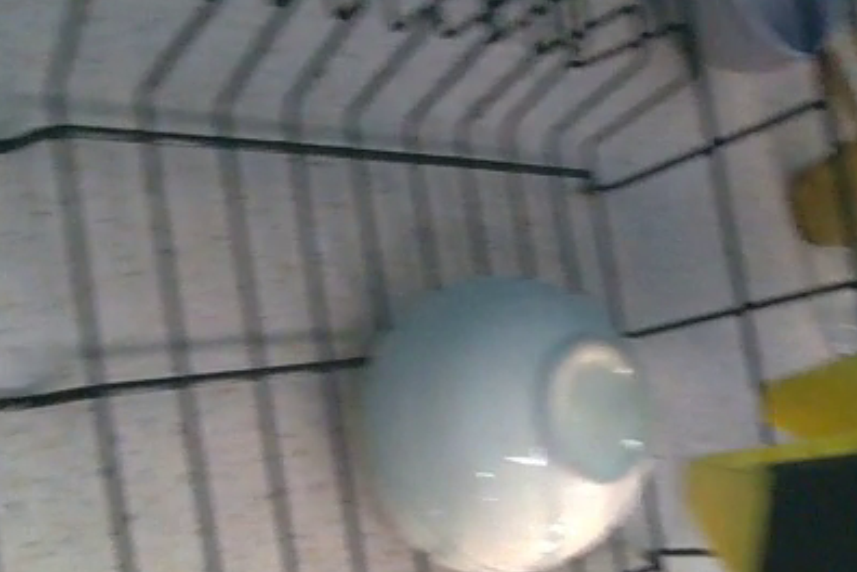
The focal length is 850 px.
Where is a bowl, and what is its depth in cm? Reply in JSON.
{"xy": [500, 423], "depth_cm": 27.0}
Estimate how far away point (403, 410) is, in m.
0.282
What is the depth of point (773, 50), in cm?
44.7
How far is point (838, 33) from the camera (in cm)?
57.4
